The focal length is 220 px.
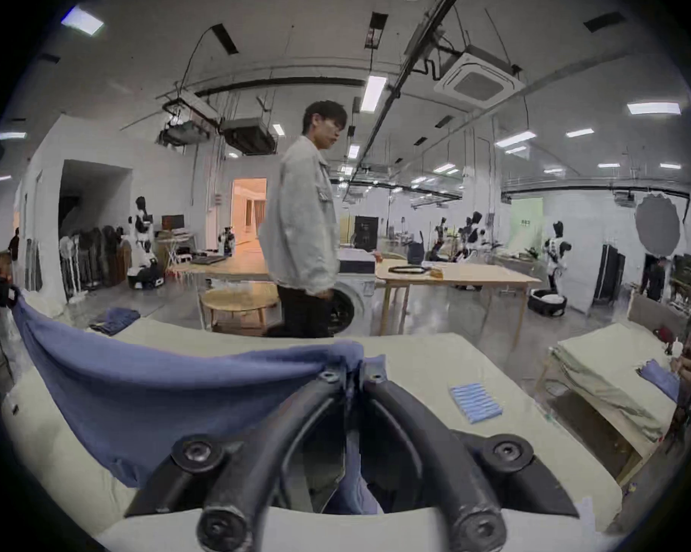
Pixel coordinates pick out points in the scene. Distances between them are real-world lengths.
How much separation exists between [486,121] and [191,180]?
919.8cm

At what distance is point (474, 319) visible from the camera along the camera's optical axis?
2576 millimetres

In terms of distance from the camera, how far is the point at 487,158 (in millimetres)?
5053

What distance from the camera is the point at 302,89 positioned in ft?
15.579

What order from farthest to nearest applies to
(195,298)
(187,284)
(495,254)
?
(495,254), (187,284), (195,298)

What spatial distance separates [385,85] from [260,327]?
4043mm

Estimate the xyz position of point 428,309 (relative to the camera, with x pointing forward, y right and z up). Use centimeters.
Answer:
(296.7, 120.0, -49.9)

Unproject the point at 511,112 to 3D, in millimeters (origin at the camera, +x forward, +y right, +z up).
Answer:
(3716, 4795, 4759)

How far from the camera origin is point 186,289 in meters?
2.990

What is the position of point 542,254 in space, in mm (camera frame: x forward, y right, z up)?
(2791, 3534, 373)

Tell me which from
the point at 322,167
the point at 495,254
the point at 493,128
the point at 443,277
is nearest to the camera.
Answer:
the point at 322,167

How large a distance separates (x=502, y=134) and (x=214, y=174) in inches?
363.38

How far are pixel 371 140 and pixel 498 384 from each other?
6.752 m

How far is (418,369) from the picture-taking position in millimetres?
733

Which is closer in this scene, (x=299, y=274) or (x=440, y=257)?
(x=299, y=274)

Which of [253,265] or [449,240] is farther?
[449,240]

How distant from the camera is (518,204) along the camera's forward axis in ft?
12.443

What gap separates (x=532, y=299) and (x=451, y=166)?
17.961 feet

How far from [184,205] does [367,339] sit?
6413 mm

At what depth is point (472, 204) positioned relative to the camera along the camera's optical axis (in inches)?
218.99

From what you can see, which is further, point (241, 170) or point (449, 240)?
point (449, 240)

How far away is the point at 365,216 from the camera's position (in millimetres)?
7700

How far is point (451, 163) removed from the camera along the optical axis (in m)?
6.179
